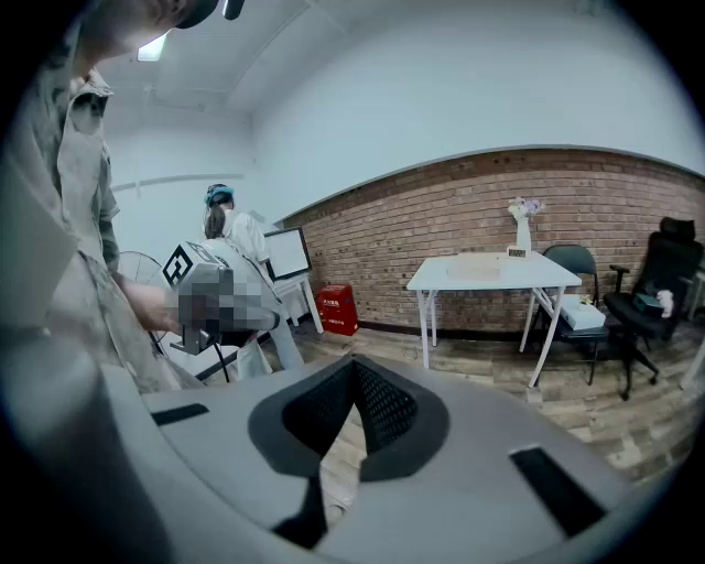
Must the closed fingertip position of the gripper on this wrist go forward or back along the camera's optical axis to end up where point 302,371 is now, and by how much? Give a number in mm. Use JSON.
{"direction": "back", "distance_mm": 21}

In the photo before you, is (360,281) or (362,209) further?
(360,281)

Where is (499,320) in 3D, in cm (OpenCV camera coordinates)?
(121.1, 37.0, 111.0)

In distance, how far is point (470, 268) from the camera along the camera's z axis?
2.229 ft

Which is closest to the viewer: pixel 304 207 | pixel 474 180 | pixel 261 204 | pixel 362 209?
pixel 474 180

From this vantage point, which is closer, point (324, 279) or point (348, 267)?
point (348, 267)

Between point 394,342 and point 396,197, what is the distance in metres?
1.334

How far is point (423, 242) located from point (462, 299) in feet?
1.891

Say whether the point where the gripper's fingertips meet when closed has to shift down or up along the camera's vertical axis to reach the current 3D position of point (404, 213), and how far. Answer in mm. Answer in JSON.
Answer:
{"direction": "up", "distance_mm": 565}

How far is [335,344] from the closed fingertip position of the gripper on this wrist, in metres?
1.798

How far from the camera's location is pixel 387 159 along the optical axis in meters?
1.085

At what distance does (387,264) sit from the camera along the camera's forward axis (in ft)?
4.990

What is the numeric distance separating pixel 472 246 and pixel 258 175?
8.686 ft

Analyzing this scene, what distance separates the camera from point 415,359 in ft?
4.232

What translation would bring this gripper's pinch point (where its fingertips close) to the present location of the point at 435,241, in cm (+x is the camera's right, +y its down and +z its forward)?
(64.6, -32.0, 111.6)

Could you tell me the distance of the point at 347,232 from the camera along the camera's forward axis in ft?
5.417

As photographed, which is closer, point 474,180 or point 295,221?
point 474,180

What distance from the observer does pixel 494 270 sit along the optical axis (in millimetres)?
605

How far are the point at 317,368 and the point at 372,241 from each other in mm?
1497

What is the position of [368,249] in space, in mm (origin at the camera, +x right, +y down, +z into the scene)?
(136, -252, 1577)

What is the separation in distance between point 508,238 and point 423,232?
637 millimetres

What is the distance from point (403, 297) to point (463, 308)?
1.769ft

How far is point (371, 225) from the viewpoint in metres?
1.481

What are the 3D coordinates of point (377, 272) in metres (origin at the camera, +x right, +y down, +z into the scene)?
(0.223, -0.031, 1.604)

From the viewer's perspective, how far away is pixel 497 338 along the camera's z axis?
1.148 m

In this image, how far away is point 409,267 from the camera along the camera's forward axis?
1.408 metres

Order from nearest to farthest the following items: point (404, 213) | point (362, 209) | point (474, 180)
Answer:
point (474, 180) → point (404, 213) → point (362, 209)
